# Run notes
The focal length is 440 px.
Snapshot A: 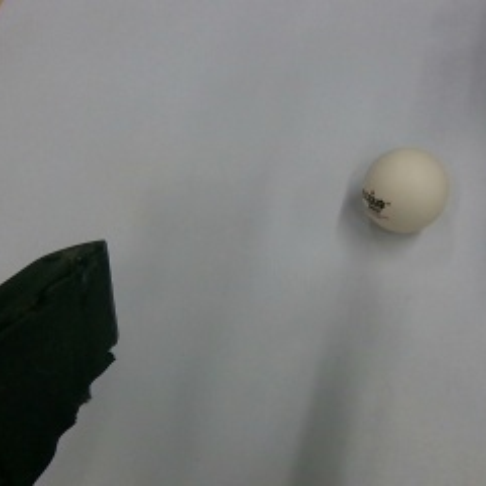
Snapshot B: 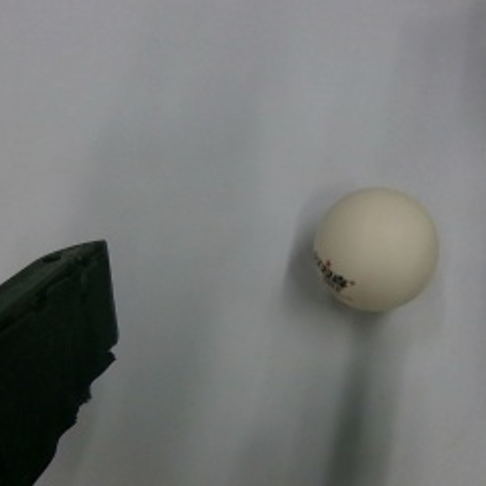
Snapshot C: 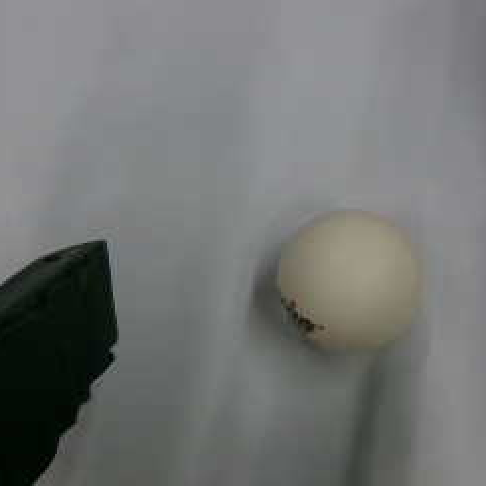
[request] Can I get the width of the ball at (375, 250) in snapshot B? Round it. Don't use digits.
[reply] four centimetres
